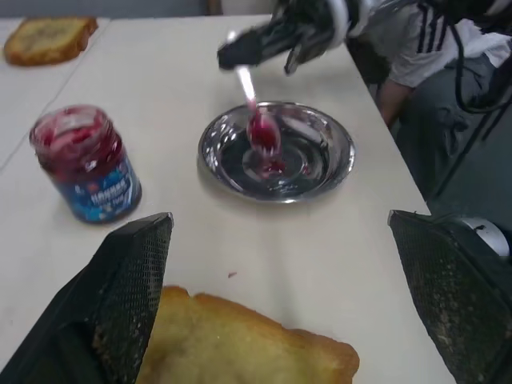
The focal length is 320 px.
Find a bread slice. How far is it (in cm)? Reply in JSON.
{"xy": [210, 340], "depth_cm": 18.3}
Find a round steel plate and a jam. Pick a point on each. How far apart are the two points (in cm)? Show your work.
Round steel plate: pixel (318, 152), depth ≈ 30.7 cm
Jam: pixel (75, 140), depth ≈ 21.7 cm
Difference across the image ≈ 18.4 cm
Depth difference = 30.7 − 21.7 = 9.0 cm
Total distance = √(difference across the image² + depth difference²) = √(18.4² + 9.0²) = 20.5 cm
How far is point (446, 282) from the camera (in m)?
0.072
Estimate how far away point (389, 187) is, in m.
0.286
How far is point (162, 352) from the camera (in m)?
0.179
